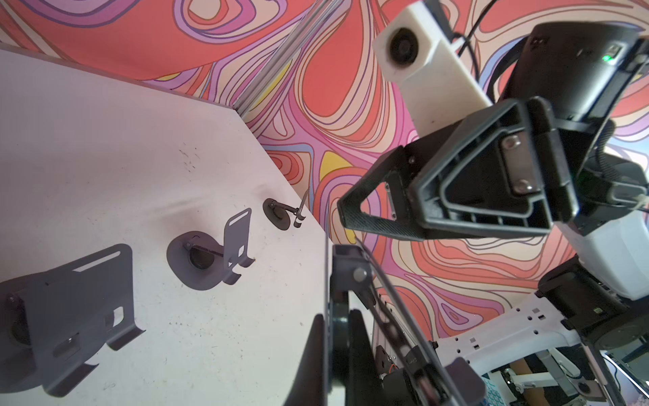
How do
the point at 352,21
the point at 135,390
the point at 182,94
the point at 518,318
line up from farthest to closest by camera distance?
1. the point at 352,21
2. the point at 182,94
3. the point at 518,318
4. the point at 135,390

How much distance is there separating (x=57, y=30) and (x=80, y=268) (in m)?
0.403

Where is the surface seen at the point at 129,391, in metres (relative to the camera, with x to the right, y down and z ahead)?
(-0.172, 0.157, 0.198)

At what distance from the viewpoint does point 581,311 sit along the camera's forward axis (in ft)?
1.045

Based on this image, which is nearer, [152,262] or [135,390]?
[135,390]

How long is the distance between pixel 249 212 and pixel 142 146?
0.692 ft

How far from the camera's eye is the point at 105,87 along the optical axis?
1.208ft

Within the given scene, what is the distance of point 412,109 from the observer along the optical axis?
0.176m

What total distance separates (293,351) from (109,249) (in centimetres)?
28.9

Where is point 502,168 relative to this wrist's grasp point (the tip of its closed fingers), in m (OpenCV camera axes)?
(0.096, -0.066, 0.027)

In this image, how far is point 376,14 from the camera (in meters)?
0.619

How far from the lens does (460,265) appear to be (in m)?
0.671

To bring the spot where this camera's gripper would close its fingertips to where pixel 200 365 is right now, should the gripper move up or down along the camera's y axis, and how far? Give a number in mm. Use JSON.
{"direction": "down", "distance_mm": 121}

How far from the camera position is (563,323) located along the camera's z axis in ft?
1.072

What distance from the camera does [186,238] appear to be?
1.061ft

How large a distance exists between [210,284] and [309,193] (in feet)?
1.569

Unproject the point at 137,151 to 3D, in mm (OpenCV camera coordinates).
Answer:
(-288, -69, 347)

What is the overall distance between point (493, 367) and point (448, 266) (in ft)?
1.096

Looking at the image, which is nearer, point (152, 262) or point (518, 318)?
point (152, 262)

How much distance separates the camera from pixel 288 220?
0.568m

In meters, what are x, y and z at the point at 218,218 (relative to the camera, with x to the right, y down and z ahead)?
(-0.187, 0.030, 0.395)

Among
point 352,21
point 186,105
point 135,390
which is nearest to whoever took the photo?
point 135,390

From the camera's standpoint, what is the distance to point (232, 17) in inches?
19.89

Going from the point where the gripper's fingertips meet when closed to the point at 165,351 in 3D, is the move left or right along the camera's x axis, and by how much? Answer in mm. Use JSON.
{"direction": "left", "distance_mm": 165}

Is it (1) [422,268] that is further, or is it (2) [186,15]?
(1) [422,268]

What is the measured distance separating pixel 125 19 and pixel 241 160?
0.294 meters

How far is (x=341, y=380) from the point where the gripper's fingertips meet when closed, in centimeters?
2.3
